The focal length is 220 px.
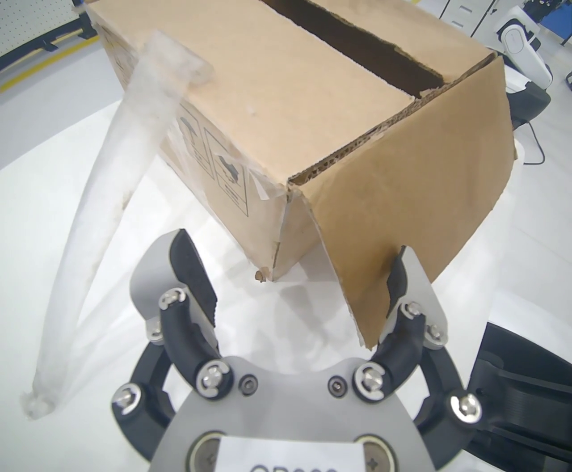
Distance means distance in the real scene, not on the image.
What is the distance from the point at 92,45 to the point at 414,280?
92.84 inches

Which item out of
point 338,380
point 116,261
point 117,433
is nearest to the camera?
point 338,380

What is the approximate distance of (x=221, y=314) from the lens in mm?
211

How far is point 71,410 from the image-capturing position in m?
0.16

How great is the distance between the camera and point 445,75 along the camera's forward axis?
162 mm

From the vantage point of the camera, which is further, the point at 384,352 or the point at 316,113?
the point at 316,113

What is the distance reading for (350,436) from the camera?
5.2cm

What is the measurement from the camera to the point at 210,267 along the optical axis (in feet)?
0.74

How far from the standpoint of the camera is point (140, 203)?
0.25 meters

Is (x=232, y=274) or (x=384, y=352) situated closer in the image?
(x=384, y=352)

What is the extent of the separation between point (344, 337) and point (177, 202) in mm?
242

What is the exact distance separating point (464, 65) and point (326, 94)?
0.509 ft

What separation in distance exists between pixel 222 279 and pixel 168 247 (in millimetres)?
138

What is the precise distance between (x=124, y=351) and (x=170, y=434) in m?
0.19

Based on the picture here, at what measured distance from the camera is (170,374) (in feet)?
0.61

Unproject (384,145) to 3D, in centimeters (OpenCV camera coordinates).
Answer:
(5.0, -4.9, 11.4)

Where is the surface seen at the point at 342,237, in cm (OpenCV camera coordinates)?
(2.5, 0.1, 10.5)

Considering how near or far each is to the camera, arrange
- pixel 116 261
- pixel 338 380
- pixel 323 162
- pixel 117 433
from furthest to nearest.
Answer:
pixel 116 261
pixel 117 433
pixel 323 162
pixel 338 380

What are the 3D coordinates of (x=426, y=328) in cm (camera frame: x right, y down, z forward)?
(5.2, 3.6, 8.0)

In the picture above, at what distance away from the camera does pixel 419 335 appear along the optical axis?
0.07 m

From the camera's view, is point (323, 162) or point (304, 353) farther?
point (304, 353)

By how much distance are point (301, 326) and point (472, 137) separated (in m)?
0.23

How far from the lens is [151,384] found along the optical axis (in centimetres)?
7.2
